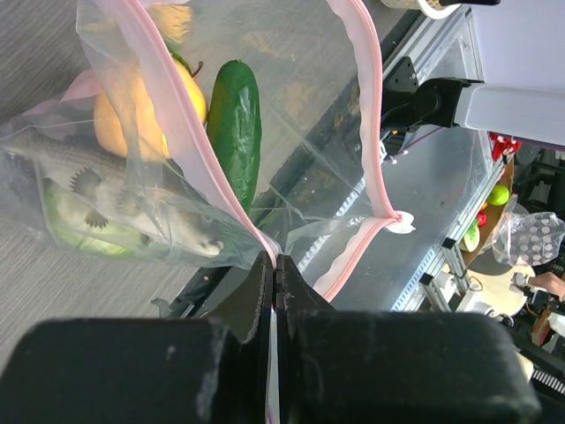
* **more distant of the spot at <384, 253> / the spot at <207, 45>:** the spot at <384, 253>
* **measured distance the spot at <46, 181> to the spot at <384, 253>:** 60.8 cm
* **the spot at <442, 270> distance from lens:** 91.7 cm
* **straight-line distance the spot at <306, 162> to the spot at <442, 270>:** 59.8 cm
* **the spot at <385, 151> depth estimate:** 62.7 cm
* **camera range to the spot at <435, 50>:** 63.5 cm
